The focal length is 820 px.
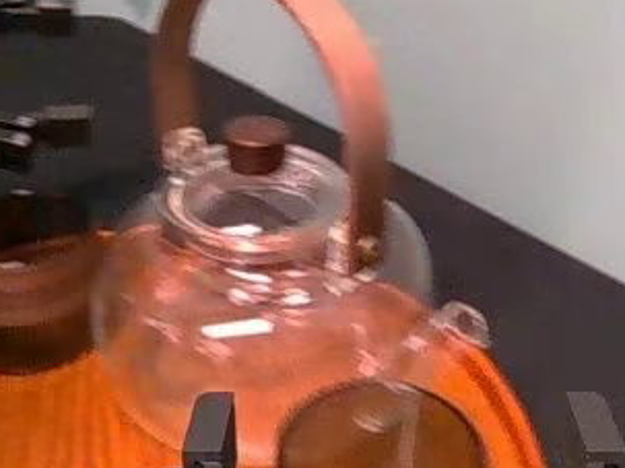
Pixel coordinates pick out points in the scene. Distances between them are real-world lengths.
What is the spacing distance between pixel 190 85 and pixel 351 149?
0.389 feet

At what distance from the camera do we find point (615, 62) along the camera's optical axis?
0.427 m

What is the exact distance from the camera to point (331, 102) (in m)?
0.635

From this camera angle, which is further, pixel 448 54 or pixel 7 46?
pixel 7 46

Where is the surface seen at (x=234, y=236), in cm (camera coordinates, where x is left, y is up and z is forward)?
(2.9, 0.0, 31.3)

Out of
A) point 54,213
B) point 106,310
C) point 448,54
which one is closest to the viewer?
point 106,310

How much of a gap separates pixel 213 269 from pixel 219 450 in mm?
154

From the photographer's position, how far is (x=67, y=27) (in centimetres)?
41.9

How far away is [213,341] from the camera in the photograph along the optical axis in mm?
311

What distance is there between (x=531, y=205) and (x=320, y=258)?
24.0cm

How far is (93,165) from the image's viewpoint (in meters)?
0.582

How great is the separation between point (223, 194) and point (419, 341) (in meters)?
0.097

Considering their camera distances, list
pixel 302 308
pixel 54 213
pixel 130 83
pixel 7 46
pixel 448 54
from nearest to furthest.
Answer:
pixel 302 308 → pixel 54 213 → pixel 448 54 → pixel 130 83 → pixel 7 46

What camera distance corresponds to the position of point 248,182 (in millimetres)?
327

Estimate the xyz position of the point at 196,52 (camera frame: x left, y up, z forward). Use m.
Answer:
(0.111, 0.176, 0.784)

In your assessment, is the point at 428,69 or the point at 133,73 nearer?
the point at 428,69

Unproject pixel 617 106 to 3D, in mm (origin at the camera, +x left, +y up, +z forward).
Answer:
(-169, 71, 435)

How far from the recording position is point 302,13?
0.273 m

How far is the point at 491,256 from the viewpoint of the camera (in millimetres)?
478

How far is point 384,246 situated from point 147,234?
10.0 cm

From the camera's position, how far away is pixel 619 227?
0.459 metres

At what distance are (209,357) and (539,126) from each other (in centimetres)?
26.9

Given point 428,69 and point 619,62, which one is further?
point 428,69
